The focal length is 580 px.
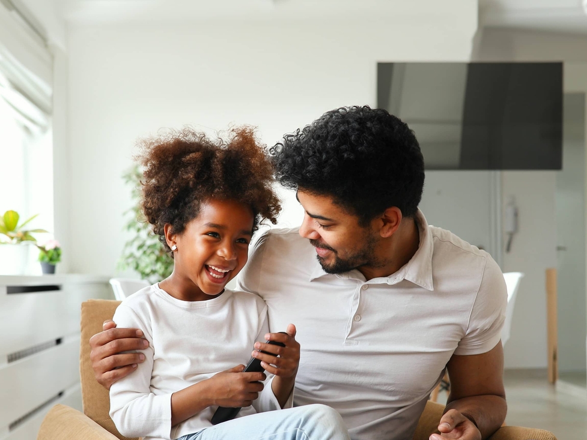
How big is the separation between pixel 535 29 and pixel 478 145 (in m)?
1.33

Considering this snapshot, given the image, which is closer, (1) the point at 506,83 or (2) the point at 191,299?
(2) the point at 191,299

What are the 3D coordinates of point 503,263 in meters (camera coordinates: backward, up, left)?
(-4.52, -0.34, -1.64)

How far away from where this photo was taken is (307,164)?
1.35 metres

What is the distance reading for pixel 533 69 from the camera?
4255 millimetres

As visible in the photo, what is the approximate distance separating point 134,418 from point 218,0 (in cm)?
354

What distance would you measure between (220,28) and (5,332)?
115 inches

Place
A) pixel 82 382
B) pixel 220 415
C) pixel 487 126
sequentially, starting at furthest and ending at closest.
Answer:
pixel 487 126
pixel 82 382
pixel 220 415

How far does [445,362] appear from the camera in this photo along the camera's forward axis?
1.40 metres

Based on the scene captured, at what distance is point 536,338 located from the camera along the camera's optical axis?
4700 mm

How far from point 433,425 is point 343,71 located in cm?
339

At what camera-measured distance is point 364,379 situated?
1.39 m

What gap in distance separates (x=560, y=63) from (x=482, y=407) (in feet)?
12.1

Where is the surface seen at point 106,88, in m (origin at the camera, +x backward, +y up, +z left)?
(-4.40, 1.00, 1.42)

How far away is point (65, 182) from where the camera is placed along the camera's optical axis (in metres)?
4.28

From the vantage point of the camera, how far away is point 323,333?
1.41m

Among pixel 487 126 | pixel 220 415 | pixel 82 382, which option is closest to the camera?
pixel 220 415

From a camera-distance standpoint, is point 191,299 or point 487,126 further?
point 487,126

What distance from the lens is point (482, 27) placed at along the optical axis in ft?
15.3

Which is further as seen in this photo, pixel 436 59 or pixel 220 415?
pixel 436 59

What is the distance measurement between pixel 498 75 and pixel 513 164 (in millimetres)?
657

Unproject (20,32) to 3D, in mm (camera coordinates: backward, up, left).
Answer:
(-3372, 1094, 1595)

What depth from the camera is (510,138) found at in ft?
13.8
